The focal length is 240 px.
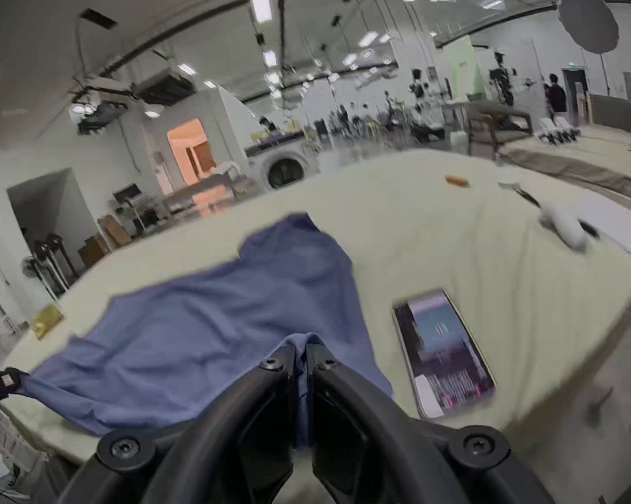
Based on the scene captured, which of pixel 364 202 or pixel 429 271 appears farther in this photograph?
pixel 364 202

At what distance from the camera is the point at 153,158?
5645 millimetres

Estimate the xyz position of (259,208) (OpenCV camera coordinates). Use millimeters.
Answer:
(-222, -172, 943)

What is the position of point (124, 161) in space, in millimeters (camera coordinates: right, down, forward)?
(-5427, -2563, 5222)

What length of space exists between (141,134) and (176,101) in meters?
1.406

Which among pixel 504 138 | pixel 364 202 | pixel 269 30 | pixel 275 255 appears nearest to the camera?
pixel 275 255

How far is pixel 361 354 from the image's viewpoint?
24.8 cm

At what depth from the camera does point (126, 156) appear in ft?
17.225

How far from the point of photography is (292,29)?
605.2 cm

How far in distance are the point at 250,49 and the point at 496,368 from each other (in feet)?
31.596

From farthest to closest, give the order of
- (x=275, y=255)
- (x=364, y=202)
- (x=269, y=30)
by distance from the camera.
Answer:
(x=269, y=30), (x=364, y=202), (x=275, y=255)

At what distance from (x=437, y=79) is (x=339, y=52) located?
3628mm

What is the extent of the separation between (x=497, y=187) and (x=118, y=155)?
7873 millimetres

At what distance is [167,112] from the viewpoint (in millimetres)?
5573

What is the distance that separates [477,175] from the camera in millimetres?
603

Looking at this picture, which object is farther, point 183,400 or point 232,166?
point 232,166

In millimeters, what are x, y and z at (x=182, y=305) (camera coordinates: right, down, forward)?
(-269, 111, 442)

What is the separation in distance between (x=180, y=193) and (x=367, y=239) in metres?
2.189

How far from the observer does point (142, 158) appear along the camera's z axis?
5408 mm

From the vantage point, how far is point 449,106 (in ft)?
13.318

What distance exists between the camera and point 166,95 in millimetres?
4696

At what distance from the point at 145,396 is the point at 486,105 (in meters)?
2.913

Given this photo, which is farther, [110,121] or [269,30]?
[269,30]
